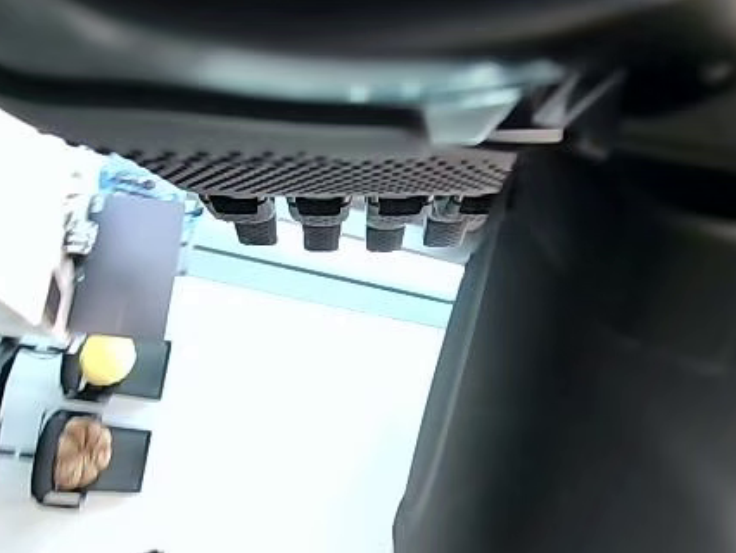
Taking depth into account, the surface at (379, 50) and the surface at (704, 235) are 3.2 centimeters apart.
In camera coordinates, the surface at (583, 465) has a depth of 5.1 centimeters.
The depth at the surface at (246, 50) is 4.8 centimeters.
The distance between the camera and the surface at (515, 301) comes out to 5.5 centimeters.
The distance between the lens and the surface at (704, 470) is 4.9 centimeters.
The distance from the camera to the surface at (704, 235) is 4.6 centimeters.
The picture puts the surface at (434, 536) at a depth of 6.1 centimeters.
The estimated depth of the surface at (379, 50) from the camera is 4.8 centimeters.
